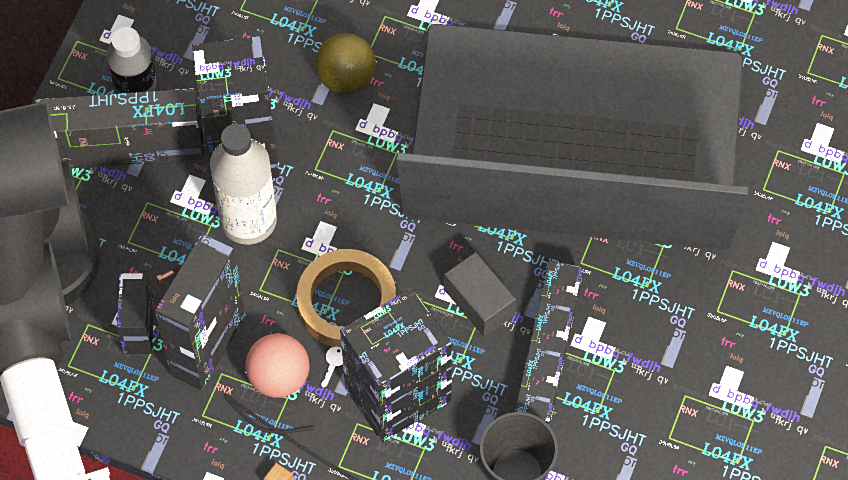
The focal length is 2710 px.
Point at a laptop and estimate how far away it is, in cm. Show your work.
Location: (576, 129)
Edge pixels: (416, 120), (736, 152)
Span in pixels = sqrt((736 - 416)^2 + (152 - 120)^2) = 322 px
True span ≈ 35.0 cm
Depth = focal length * true span / span in pixels = 2710 * 35.0 / 322 = 294.6 cm
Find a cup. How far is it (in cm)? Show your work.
Location: (518, 447)
Edge pixels: (480, 446), (557, 446)
Span in pixels = 557 - 480 = 77 px
True span ≈ 7.8 cm
Depth = focal length * true span / span in pixels = 2710 * 7.8 / 77 = 274.5 cm
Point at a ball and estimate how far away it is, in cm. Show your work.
Location: (345, 63)
Edge pixels: (318, 50), (372, 76)
Span in pixels = sqrt((372 - 318)^2 + (76 - 50)^2) = 60 px
True span ≈ 6.5 cm
Depth = focal length * true span / span in pixels = 2710 * 6.5 / 60 = 293.6 cm
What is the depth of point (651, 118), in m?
2.97
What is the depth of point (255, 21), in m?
3.04
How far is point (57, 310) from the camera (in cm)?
261.6
